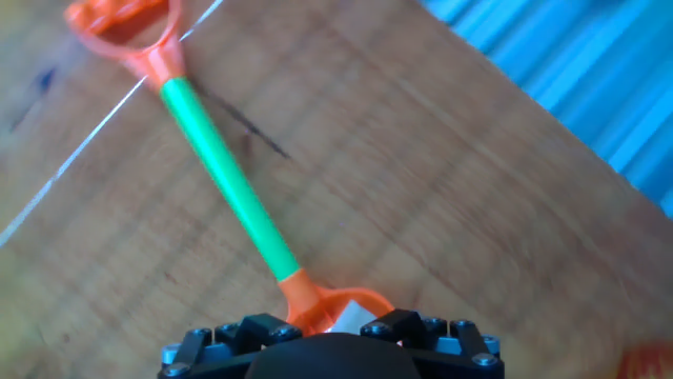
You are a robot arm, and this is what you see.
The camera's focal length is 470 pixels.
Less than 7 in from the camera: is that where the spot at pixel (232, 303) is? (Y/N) N.
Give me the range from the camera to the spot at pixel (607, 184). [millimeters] ~392 mm.
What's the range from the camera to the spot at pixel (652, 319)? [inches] ~15 in.
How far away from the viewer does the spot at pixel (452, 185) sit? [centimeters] ~38 cm.
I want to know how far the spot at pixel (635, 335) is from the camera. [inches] ~15 in.
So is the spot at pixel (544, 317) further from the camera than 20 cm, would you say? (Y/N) Y.
